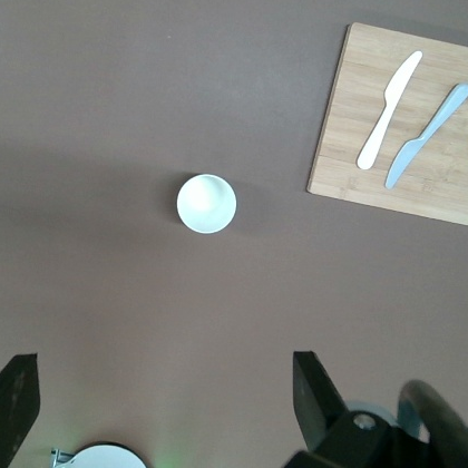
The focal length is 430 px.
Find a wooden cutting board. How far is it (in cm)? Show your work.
Position in the image: (437, 145)
Edges: (417, 216), (455, 45)
Span in the image = √((455 − 417)² + (216 − 45)²) = 175 px
True span ≈ 24.2 cm
Distance = focal length × true span / span in the image = 430 × 24.2 / 175 = 59.5 cm
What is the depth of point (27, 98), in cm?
60.9
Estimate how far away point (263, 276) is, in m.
0.659
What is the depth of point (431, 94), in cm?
59.6
